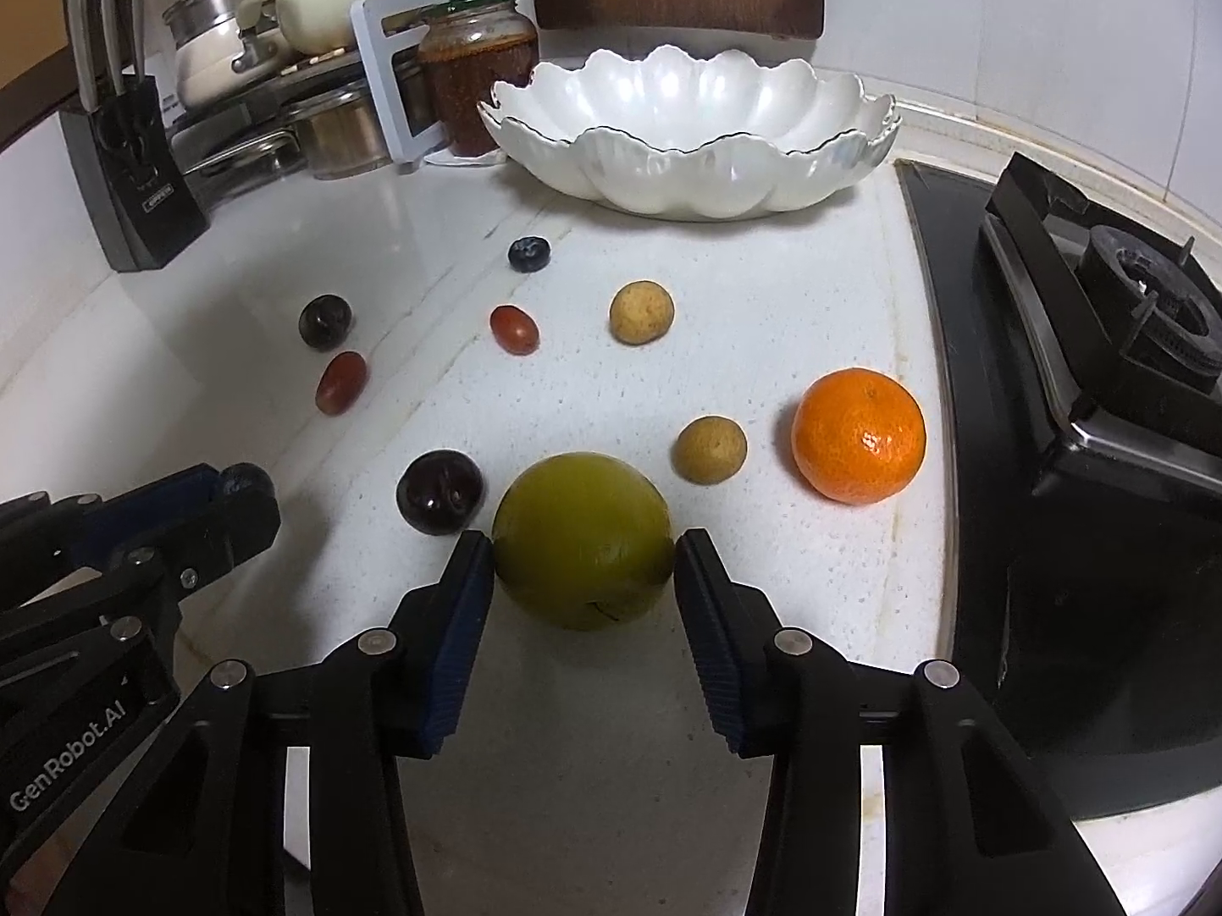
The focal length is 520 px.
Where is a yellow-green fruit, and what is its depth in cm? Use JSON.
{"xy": [583, 543], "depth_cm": 11.2}
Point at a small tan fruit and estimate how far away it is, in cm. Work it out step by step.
Pixel: (644, 311)
Edge pixels: (641, 280), (641, 344)
Span in pixels = 344 - 280 = 64 px
Physical span ~ 2.6 cm
Depth = focal length * physical span / span in pixels = 520 * 2.6 / 64 = 21.1 cm
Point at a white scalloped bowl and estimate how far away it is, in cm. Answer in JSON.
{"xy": [671, 135], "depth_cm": 38.2}
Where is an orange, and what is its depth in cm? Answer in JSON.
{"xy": [855, 425], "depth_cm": 13.8}
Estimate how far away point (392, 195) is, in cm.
38.6
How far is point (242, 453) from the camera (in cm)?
20.5
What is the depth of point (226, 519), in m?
0.110
